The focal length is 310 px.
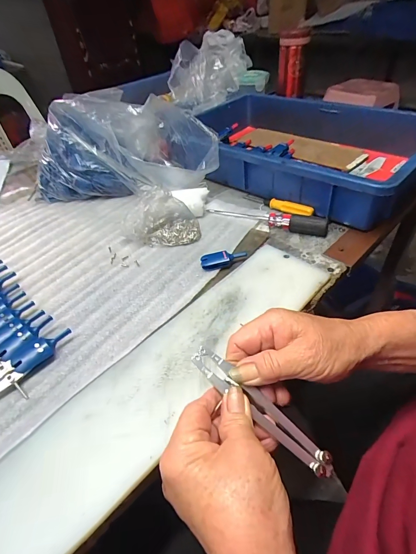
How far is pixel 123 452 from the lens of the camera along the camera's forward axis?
0.23m

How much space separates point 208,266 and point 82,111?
0.34 meters

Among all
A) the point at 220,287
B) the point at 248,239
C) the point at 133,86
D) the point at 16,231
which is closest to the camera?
the point at 220,287

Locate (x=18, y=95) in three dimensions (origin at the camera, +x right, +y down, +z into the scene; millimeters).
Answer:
(-679, -653, 1102)

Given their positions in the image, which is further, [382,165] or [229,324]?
[382,165]

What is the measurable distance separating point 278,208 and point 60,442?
39.8cm

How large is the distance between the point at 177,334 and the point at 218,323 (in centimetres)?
4.3

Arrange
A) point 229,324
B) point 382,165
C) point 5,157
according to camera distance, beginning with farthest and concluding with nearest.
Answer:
point 5,157, point 382,165, point 229,324

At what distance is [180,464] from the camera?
166 mm

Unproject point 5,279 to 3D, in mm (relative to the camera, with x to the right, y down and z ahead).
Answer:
(-255, 3, 387)

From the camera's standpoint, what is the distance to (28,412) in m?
0.26

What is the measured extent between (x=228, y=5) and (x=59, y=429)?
112.36 inches

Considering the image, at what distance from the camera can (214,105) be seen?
2.194ft

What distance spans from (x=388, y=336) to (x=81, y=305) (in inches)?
12.16

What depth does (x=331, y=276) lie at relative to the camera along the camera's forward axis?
0.36 m

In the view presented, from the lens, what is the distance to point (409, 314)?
249 millimetres

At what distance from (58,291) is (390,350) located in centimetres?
35.4

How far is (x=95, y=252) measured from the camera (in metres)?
0.43

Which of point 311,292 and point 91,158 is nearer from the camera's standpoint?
point 311,292

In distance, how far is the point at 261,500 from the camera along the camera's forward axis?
0.491ft

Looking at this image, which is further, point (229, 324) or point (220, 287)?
point (220, 287)

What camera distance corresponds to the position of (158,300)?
35.1cm

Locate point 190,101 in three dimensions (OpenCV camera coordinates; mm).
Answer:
(-39, -394, 690)
